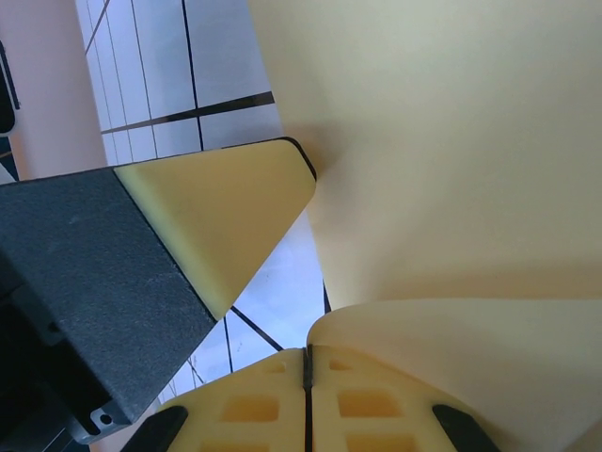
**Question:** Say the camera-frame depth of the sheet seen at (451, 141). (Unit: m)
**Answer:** 0.071 meters

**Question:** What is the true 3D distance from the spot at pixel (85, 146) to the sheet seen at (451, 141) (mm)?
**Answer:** 574 millimeters

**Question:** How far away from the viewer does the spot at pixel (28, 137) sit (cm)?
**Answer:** 49.6 centimeters

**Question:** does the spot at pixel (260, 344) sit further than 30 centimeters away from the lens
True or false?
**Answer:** false

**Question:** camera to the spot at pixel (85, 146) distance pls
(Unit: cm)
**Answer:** 52.5 centimeters

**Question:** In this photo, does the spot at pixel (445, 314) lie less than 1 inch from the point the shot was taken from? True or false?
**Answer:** false

